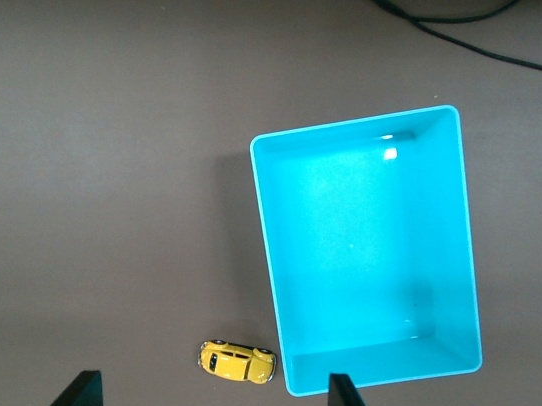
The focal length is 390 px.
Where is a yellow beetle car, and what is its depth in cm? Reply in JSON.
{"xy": [236, 362], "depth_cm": 54.5}
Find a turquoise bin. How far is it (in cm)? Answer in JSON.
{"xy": [363, 204], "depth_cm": 54.6}
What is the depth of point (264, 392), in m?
0.585
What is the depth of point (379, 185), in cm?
54.3
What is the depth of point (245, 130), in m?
0.542
